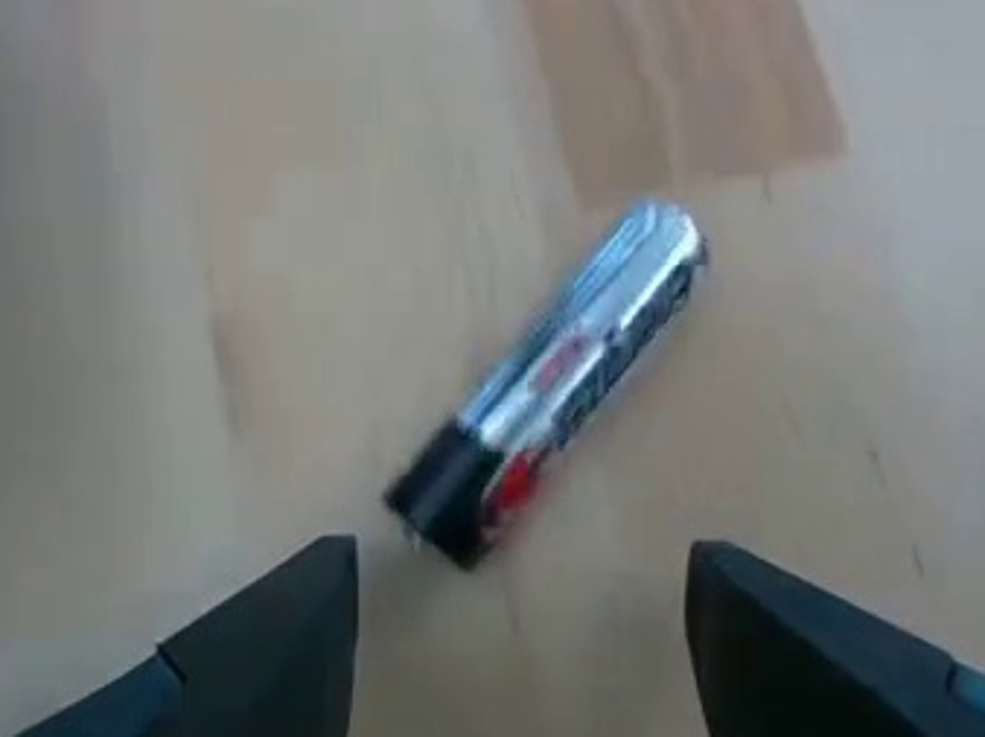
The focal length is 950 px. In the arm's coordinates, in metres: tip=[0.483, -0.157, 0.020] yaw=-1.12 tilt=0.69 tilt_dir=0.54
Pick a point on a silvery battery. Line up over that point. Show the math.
Silvery battery: pixel (555, 391)
Going straight down, the gripper lands at: (530, 601)
Gap right in the image ~ 0.003 m
Gap up in the image ~ 0.023 m
Image right, in the arm's axes = (cos(yaw), sin(yaw)) = (cos(-1.12), sin(-1.12)) = (0.436, -0.900)
Image up, in the arm's axes = (-sin(yaw), cos(yaw)) = (0.900, 0.436)
Move = gap right * image right + gap up * image up = 0.003 * (0.436, -0.900) + 0.023 * (0.900, 0.436) = (0.022, 0.007) m
New position = tip + move = (0.483, -0.157) + (0.022, 0.007) = (0.505, -0.150) m
Length of the move = sqrt(0.022**2 + 0.007**2) = 0.023 m
Lined up before the move (within 0.02 m)? 0.023 >= 0.02, so no
